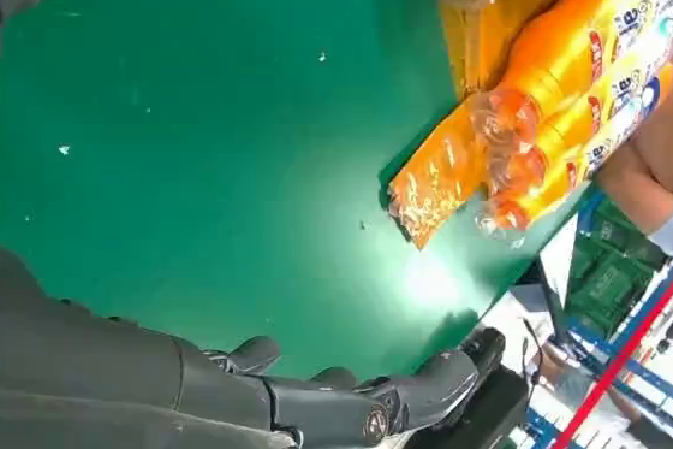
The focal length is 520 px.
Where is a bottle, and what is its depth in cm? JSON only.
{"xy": [573, 41], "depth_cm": 42.9}
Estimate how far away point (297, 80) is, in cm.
32.9
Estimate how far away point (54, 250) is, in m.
0.276
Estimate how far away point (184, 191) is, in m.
0.315
